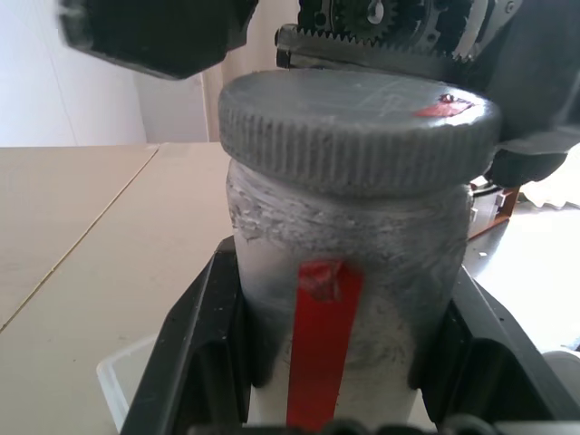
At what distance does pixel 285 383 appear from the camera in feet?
0.224

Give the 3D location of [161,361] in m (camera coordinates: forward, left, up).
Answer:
(0.059, 0.021, -0.024)

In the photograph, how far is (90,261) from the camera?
0.345 metres

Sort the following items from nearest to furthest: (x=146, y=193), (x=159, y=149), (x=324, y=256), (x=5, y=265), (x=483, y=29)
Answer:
(x=324, y=256) < (x=483, y=29) < (x=5, y=265) < (x=146, y=193) < (x=159, y=149)

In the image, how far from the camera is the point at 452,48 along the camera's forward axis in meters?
0.087

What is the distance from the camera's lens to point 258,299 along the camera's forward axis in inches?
2.49

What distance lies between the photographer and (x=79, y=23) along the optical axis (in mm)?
64

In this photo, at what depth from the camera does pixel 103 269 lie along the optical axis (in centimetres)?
33.3

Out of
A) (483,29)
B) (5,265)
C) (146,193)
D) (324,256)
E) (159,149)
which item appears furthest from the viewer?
(159,149)

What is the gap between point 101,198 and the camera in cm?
47.2

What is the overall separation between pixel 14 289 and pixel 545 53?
0.389 metres

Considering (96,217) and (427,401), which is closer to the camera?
(427,401)

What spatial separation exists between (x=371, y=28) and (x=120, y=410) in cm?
21.5

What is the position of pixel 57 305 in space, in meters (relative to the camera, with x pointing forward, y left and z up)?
(0.290, 0.192, -0.074)

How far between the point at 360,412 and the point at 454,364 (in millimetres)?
21

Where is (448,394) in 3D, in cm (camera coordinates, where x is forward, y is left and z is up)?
(6.6, -3.0, -3.3)

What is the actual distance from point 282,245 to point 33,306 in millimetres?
321

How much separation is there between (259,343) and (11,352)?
271 mm

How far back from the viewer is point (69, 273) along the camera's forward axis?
1.076ft

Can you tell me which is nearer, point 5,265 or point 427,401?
point 427,401

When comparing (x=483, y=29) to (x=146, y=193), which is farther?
(x=146, y=193)

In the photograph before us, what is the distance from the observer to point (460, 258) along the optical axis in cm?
6.3

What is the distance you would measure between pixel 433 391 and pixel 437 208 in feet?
0.127
